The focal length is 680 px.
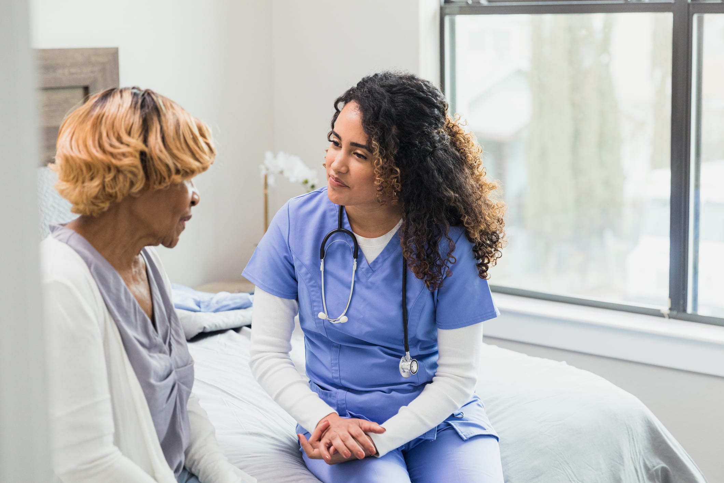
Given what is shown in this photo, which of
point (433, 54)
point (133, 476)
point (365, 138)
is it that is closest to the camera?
point (133, 476)

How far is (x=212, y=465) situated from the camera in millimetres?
977

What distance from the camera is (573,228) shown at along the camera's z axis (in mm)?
2686

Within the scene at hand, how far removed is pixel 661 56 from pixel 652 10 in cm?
16

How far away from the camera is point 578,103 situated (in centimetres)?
260

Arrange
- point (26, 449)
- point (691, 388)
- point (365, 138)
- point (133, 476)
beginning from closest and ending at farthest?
point (26, 449), point (133, 476), point (365, 138), point (691, 388)

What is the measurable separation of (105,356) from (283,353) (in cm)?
69

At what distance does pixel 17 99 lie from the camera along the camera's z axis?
39 centimetres

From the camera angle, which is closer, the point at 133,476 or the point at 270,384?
the point at 133,476

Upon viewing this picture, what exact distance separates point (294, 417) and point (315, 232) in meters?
0.37

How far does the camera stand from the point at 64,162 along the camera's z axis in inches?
29.5

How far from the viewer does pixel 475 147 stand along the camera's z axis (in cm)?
147

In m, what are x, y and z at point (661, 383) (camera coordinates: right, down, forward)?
(1.01, 0.48, 2.31)

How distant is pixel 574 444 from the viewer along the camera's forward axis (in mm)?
1492

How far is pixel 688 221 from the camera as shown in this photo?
7.75 ft

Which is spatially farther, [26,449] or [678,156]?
[678,156]

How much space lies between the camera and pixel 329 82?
9.84 feet

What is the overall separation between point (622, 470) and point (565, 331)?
103 centimetres

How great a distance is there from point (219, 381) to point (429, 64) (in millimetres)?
1661

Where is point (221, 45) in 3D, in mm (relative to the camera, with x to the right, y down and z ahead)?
(-603, -841, 2936)

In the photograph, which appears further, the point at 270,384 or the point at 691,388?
the point at 691,388

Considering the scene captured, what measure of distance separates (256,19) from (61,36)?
0.99 metres

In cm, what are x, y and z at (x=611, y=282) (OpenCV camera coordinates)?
(96, 16, 263)
